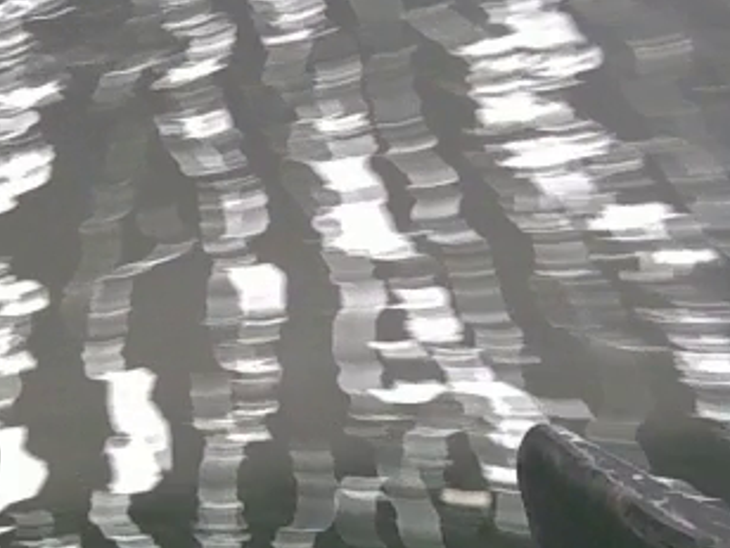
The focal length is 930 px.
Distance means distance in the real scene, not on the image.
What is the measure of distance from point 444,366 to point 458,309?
2.9 centimetres

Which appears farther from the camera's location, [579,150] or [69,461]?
[579,150]

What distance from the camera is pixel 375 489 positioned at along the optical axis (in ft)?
1.093

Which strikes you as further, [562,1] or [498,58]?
[562,1]

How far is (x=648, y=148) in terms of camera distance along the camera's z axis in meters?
0.464

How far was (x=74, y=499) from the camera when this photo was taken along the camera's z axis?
1.029 ft

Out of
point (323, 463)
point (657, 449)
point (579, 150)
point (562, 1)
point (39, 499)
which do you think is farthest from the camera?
point (562, 1)

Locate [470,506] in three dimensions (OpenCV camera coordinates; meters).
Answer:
(0.038, 0.084, 0.335)

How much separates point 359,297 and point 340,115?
109 mm

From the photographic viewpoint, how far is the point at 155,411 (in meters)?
0.340

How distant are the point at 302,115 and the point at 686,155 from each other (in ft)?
0.609

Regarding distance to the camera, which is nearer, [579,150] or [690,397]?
[690,397]

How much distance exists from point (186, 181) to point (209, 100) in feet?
0.176

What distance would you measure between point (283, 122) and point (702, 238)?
7.80 inches

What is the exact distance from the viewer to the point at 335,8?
19.80 inches

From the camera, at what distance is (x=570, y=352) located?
15.08 inches

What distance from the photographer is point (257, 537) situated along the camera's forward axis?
0.316m

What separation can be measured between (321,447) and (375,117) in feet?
0.593

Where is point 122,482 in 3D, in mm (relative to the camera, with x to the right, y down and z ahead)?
(-87, 75, 320)

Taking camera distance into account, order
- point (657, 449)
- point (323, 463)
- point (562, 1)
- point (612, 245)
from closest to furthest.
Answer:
point (323, 463)
point (657, 449)
point (612, 245)
point (562, 1)

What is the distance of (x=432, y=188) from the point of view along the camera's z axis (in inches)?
16.91

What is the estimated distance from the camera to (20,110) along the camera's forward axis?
1.403 feet

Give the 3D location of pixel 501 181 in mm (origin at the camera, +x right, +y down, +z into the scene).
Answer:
(62, -42, 438)
